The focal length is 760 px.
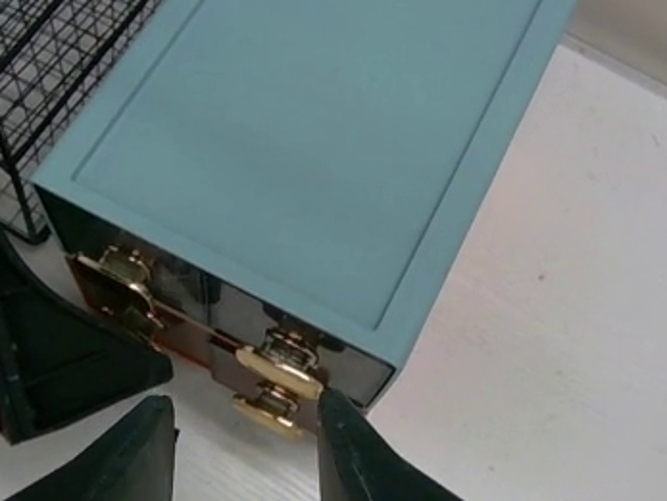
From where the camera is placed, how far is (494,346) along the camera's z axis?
0.447 meters

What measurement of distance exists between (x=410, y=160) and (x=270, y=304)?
0.086 metres

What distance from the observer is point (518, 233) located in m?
0.482

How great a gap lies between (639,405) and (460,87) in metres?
0.225

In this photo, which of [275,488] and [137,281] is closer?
[137,281]

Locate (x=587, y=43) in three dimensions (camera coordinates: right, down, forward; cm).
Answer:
(17.7, -14.4, 56.0)

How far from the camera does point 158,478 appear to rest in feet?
0.391

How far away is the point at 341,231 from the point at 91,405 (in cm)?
13.7

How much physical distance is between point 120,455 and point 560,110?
476 mm

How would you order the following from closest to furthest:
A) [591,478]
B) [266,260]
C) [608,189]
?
[266,260] < [591,478] < [608,189]

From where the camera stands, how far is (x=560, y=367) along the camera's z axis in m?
0.446

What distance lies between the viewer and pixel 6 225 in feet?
1.434

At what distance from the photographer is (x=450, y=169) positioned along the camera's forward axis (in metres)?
0.320

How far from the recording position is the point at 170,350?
412mm

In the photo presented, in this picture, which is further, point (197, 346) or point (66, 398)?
point (197, 346)

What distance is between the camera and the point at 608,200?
19.71 inches

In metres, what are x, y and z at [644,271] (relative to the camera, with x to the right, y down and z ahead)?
(0.190, 0.014, 0.481)

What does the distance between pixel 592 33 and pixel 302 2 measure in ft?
0.950

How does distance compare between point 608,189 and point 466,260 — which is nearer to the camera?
point 466,260

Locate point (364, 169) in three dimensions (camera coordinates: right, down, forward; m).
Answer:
(0.012, -0.032, 0.316)

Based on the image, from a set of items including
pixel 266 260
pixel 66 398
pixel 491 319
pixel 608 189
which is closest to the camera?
pixel 266 260

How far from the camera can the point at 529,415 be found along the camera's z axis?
1.414 ft

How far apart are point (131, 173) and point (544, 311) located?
0.883 ft
